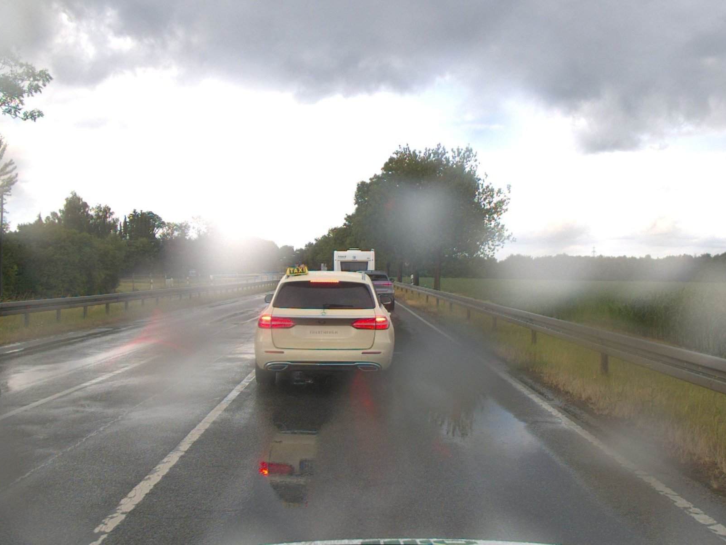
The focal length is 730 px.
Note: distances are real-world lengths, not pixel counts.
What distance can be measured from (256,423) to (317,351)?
1.65 m

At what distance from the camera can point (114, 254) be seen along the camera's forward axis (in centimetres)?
5807

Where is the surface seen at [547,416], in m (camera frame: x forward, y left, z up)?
(7.67, -1.95, -1.44)

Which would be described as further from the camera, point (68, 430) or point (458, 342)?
point (458, 342)

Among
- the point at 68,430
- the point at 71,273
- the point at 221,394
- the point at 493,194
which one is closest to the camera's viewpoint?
the point at 68,430

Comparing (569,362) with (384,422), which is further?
(569,362)

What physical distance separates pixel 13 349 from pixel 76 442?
9456 millimetres

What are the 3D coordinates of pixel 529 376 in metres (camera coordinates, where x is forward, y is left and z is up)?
(11.12, -2.54, -1.50)

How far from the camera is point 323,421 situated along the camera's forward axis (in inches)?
345

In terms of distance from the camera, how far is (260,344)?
8.84 meters

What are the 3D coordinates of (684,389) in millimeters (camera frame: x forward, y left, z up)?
(9135, -4049, -1406)

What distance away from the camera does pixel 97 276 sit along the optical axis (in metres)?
54.9

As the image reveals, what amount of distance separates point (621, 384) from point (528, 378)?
90.8 inches

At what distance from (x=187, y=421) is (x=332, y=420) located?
5.10 ft

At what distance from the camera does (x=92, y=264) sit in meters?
54.2

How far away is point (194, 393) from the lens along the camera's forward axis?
30.0ft

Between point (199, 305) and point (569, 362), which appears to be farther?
point (199, 305)

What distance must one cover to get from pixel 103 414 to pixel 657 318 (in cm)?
2384

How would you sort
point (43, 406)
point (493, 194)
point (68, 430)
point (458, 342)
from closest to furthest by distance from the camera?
point (68, 430)
point (43, 406)
point (458, 342)
point (493, 194)

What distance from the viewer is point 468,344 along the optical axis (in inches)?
610

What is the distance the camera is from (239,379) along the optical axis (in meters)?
10.4

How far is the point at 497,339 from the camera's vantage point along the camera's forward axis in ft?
49.1

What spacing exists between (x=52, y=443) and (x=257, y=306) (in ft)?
9.56
